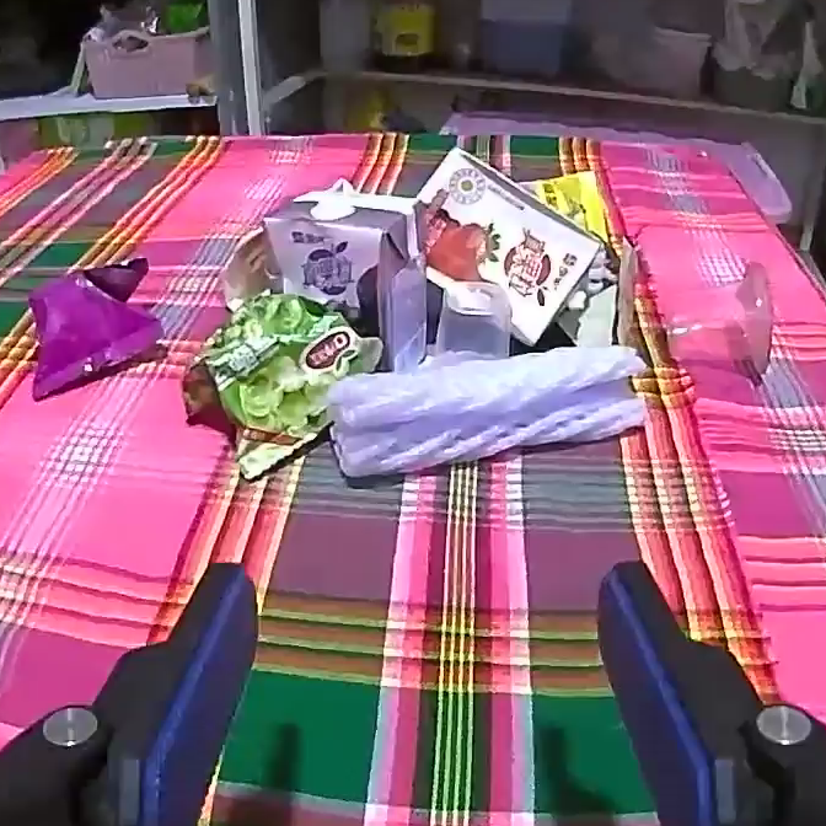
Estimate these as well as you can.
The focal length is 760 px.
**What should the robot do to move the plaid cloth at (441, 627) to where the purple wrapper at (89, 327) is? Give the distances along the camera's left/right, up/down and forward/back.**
left: 15.1 cm, up: 9.2 cm and forward: 9.8 cm

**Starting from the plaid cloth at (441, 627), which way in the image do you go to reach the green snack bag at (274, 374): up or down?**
up

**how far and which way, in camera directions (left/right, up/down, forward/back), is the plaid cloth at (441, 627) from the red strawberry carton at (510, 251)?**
left: 2.9 cm, down: 12.1 cm and back: 9.3 cm

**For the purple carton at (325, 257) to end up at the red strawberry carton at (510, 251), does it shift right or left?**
right

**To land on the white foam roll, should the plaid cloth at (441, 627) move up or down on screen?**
up

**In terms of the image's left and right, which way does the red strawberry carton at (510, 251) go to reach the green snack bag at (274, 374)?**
left

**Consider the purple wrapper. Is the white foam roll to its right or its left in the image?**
right

